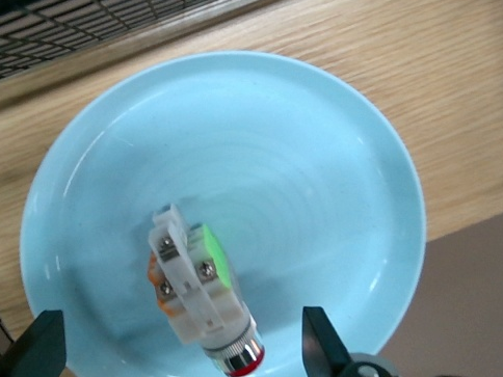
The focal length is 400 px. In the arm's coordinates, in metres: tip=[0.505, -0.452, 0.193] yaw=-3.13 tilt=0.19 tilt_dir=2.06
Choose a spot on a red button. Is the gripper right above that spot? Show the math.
Red button: at (197, 291)
Where the gripper would land: (185, 314)
Error right in the image ~ 0.005 m
Error up in the image ~ 0.010 m
Image right, in the arm's axes = (cos(yaw), sin(yaw)) = (cos(-3.13), sin(-3.13)) = (-1.000, -0.012)
Image up, in the arm's axes = (-sin(yaw), cos(yaw)) = (0.012, -1.000)
Move = error right * image right + error up * image up = 0.005 * (-1.000, -0.012) + 0.010 * (0.012, -1.000) = (-0.005, -0.010) m
Goal = tip + move = (0.505, -0.452) + (-0.005, -0.010) = (0.500, -0.462) m
Length of the move = sqrt((-0.005)**2 + (-0.010)**2) = 0.011 m
Lined up (within 0.02 m)? 0.011 < 0.02, so yes
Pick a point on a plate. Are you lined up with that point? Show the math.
Plate: at (290, 172)
Where the gripper would land: (185, 314)
Error right in the image ~ 0.055 m
Error up in the image ~ 0.047 m
Image right, in the arm's axes = (cos(yaw), sin(yaw)) = (cos(-3.13), sin(-3.13)) = (-1.000, -0.012)
Image up, in the arm's axes = (-sin(yaw), cos(yaw)) = (0.012, -1.000)
Move = error right * image right + error up * image up = 0.055 * (-1.000, -0.012) + 0.047 * (0.012, -1.000) = (-0.054, -0.048) m
Goal = tip + move = (0.505, -0.452) + (-0.054, -0.048) = (0.451, -0.500) m
Length of the move = sqrt((-0.054)**2 + (-0.048)**2) = 0.072 m
Lined up (within 0.02 m)? 0.072 >= 0.02, so no
